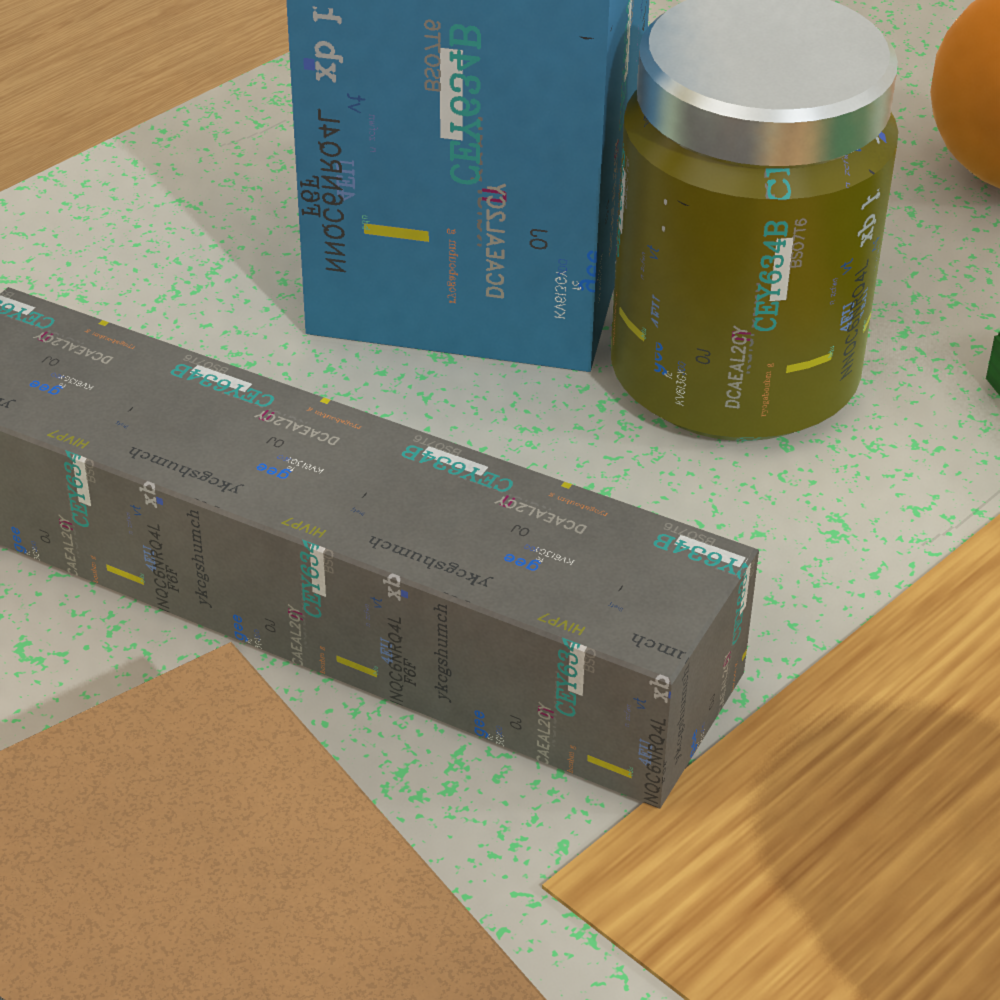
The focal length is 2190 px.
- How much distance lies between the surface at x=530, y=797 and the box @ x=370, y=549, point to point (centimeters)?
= 6.0
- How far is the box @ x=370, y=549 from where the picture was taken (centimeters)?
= 44.6
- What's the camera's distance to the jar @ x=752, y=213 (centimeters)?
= 48.4
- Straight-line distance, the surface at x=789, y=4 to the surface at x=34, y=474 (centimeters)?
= 20.3
